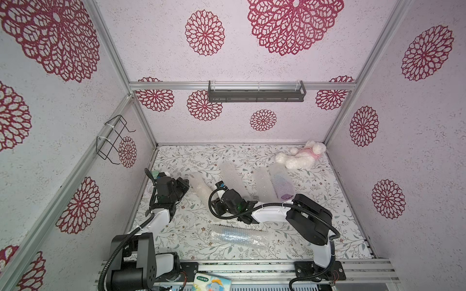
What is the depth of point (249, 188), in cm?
102.2
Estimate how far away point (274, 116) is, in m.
1.128
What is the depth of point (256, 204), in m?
0.680
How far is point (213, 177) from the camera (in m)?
1.068
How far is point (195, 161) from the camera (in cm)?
113.9
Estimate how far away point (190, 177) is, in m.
1.005
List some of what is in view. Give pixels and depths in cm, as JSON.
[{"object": "bubble wrapped item front", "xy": [259, 238], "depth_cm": 80.3}, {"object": "white pink plush toy", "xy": [301, 159], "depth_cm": 101.0}, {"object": "bubble wrapped purple vase", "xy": [283, 183], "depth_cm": 93.0}]
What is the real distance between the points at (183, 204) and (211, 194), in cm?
28.2
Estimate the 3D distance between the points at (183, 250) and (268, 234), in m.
0.398
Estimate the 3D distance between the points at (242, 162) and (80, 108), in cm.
81.0
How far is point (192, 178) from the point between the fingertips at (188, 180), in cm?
9.4
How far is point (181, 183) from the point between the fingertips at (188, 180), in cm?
11.2
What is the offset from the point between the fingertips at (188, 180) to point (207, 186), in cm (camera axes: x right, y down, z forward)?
8.5, 3.8, 7.0
